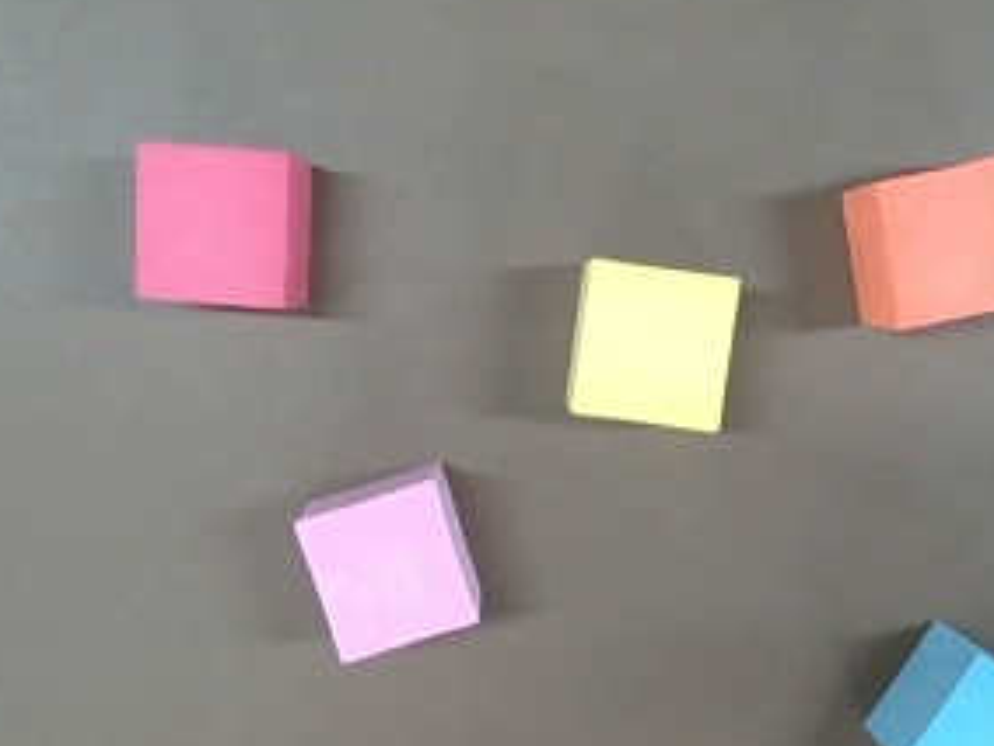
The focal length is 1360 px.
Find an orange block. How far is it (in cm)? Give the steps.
Position in the image: (939, 239)
Endpoints: (931, 172), (959, 316)
Size in pixels = √((959 - 931)² + (316 - 172)²) = 147 px
Physical size ≈ 5.8 cm
Distance = focal length · physical size / size in pixels = 1360 · 5.8 / 147 = 53.7 cm
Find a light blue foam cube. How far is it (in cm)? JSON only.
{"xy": [964, 719], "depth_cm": 58.1}
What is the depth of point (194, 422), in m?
0.599
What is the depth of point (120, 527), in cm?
60.6
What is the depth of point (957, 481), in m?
0.624
